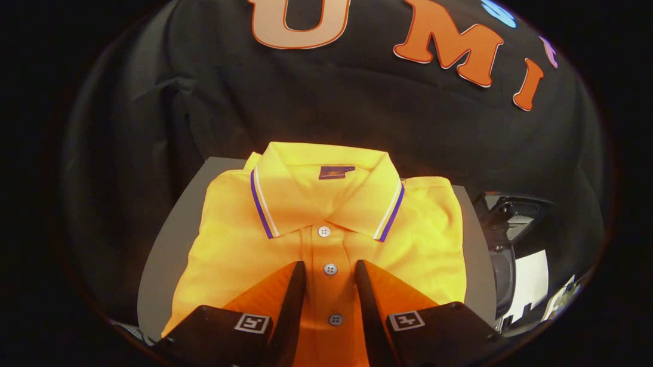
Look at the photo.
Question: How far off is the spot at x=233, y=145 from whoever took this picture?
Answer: ~74.2 cm

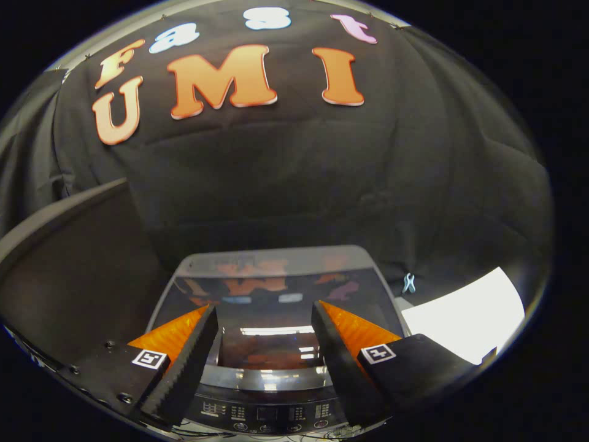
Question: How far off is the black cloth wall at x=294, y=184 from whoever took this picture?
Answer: ~75.8 cm

